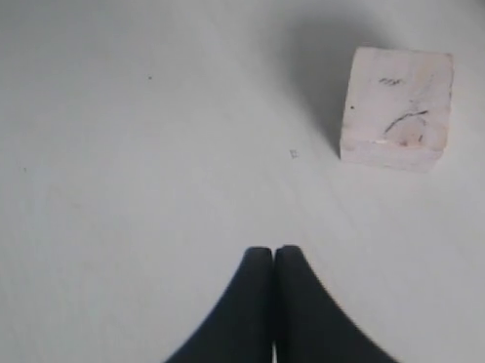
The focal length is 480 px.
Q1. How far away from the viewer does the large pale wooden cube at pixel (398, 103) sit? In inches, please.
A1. 7.5 in or so.

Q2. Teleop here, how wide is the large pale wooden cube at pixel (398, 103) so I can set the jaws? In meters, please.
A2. Around 0.040 m across.

